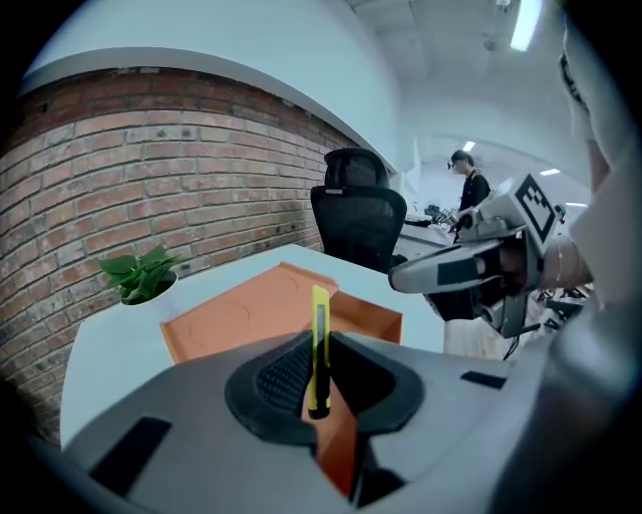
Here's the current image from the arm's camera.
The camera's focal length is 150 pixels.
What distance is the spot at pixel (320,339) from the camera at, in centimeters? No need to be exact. ~11 cm
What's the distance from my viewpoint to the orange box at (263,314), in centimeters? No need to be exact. ~19 cm
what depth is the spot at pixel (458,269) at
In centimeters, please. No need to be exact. ~10 cm
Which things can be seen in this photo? In view are a yellow and black utility knife, an open orange box, a potted plant, a white table, a black office chair, a brick wall, a person in dark clothes and gripper devices.
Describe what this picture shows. A wide-angle gripper camera view shows a yellow and black utility knife at the gripper's jaws, in front of a white table with an open orange box and a potted plant, with a brick wall, a black office chair and a person in the background.
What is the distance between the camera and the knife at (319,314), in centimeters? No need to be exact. ~11 cm
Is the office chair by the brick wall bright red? No, the office chair is black.
